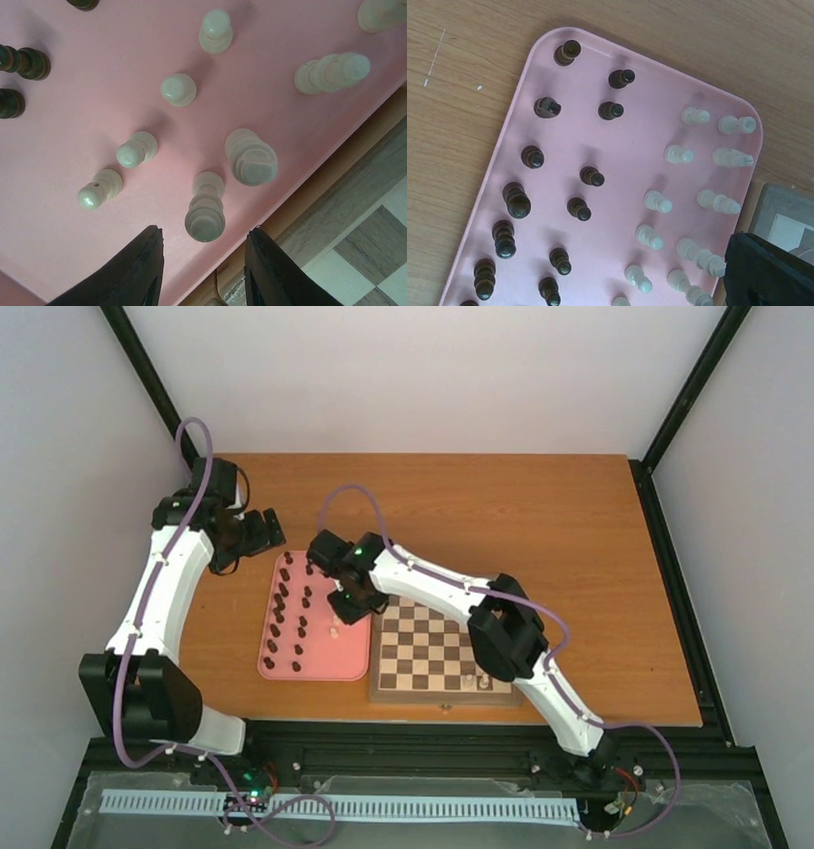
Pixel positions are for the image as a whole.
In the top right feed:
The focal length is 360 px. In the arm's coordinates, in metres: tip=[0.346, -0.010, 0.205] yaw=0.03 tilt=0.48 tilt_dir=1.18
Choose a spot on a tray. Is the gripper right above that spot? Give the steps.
Tray: pixel (626, 144)
Spot straight below the gripper: (512, 172)
Offset right in the picture: about 0.098 m
Offset up in the picture: about 0.021 m
Picture right, in the arm's axes = (cos(yaw), sin(yaw)) = (cos(0.03), sin(0.03)) = (1.000, 0.030)
Picture up, in the arm's axes = (-sin(yaw), cos(yaw)) = (-0.030, 1.000)
Move = offset right * picture right + offset up * picture up = 0.098 * (1.000, 0.030) + 0.021 * (-0.030, 1.000) = (0.097, 0.024) m
Target = tip + move = (0.346, -0.010) + (0.097, 0.024) = (0.443, 0.014) m
Length of the move = sqrt(0.097^2 + 0.024^2) = 0.100 m
Lined up (within 0.02 m)? 0.100 >= 0.02, so no
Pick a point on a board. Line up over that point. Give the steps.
Board: pixel (808, 226)
Spot straight below the gripper: (512, 172)
Offset right in the picture: about 0.262 m
Offset up in the picture: about -0.054 m
Picture right, in the arm's axes = (cos(yaw), sin(yaw)) = (cos(0.03), sin(0.03)) = (1.000, 0.030)
Picture up, in the arm's axes = (-sin(yaw), cos(yaw)) = (-0.030, 1.000)
Move = offset right * picture right + offset up * picture up = 0.262 * (1.000, 0.030) + (-0.054) * (-0.030, 1.000) = (0.264, -0.046) m
Target = tip + move = (0.346, -0.010) + (0.264, -0.046) = (0.610, -0.056) m
Length of the move = sqrt(0.264^2 + (-0.046)^2) = 0.268 m
Lined up before moving (within 0.02 m)? 0.268 >= 0.02, so no
